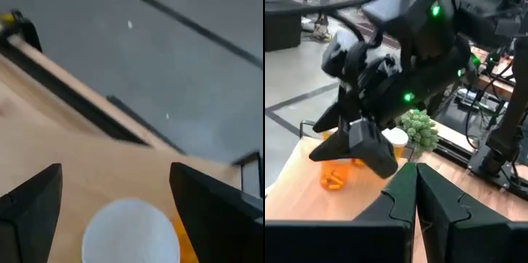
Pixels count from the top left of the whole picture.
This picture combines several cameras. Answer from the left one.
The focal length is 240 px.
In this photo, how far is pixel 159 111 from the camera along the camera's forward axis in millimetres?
1337

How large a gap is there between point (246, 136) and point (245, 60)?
0.532 metres

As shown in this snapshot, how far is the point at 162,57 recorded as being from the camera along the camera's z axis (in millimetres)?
1502

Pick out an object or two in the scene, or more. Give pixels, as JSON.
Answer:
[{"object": "white cap", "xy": [129, 230]}]

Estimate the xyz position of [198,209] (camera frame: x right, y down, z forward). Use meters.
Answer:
(0.022, 0.027, 0.085)

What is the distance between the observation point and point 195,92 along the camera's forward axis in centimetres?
143.7

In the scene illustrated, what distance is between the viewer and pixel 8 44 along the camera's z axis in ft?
1.184

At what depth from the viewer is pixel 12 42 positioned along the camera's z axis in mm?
367

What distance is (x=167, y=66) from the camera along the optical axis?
1.477 m

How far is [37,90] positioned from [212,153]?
3.644 ft

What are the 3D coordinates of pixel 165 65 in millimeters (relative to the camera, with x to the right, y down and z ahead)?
(199, -396, 1477)

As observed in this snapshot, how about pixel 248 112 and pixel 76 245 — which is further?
pixel 248 112

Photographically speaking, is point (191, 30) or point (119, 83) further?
point (191, 30)

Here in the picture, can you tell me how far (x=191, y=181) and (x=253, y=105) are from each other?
1.551m

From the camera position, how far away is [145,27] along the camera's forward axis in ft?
5.203

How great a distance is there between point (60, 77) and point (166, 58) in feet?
4.110

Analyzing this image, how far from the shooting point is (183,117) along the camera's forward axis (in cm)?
135.0

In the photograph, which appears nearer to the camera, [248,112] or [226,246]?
[226,246]
